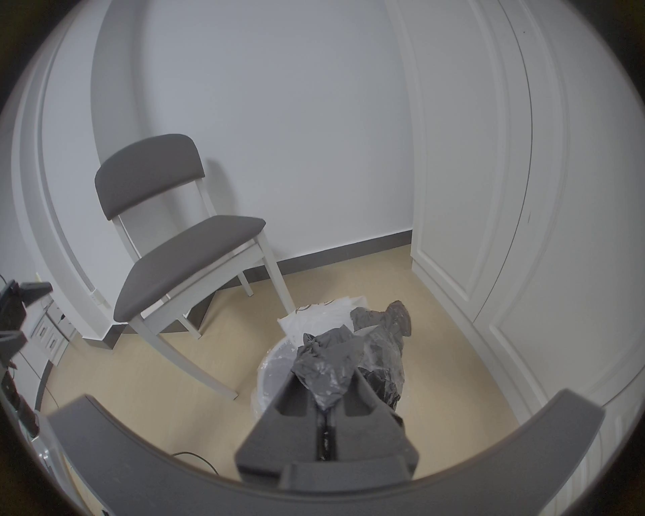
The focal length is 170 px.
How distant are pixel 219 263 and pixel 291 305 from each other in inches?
10.89

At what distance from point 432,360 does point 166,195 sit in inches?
48.74

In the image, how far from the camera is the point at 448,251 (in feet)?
1.570

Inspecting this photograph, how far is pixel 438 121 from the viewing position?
0.340 metres

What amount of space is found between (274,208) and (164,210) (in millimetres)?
560

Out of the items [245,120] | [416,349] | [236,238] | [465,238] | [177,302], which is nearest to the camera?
[177,302]

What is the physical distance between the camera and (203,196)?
0.570 meters

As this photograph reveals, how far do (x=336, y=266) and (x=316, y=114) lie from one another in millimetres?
717

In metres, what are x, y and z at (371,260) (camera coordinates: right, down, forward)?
(0.266, 0.011, 0.915)

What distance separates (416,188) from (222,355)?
97.1 cm

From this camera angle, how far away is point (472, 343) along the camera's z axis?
0.422 metres

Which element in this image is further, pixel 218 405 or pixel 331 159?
pixel 331 159

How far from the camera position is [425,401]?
0.344 m

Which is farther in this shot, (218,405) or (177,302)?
(218,405)

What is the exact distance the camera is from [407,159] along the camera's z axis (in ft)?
2.339

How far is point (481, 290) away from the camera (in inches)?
14.32

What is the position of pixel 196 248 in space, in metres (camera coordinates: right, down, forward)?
(-0.273, -0.022, 0.330)

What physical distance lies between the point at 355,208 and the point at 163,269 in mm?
773

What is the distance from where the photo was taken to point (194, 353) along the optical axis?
0.588m

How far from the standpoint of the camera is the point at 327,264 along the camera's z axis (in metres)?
0.955

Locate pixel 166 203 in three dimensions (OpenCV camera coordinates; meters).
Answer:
(-0.737, -0.261, 0.629)

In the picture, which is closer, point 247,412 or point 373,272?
point 247,412

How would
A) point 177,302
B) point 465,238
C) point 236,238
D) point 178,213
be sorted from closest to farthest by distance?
1. point 177,302
2. point 236,238
3. point 465,238
4. point 178,213
